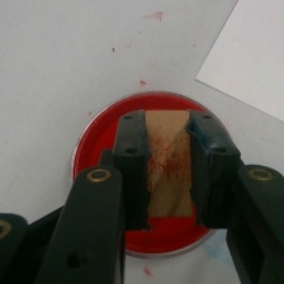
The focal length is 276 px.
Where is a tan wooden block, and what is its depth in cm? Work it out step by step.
Location: (169, 159)
Endpoints: (168, 110), (171, 217)
Span in the image = sqrt((171 - 168)^2 + (217 - 110)^2) = 107 px
Real span ≈ 4.2 cm
Depth = focal length * real span / span in the image = 276 * 4.2 / 107 = 10.8 cm
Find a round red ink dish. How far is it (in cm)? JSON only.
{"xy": [94, 149], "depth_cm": 13.6}
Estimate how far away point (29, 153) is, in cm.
15.1
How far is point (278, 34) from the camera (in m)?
0.153
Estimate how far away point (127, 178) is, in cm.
8.4
